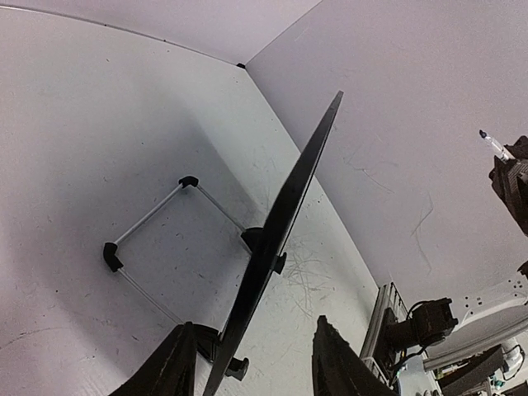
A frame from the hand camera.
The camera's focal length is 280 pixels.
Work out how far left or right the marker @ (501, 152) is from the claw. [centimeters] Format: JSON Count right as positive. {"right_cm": 18.9}
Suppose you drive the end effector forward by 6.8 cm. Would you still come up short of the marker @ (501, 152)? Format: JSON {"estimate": true}
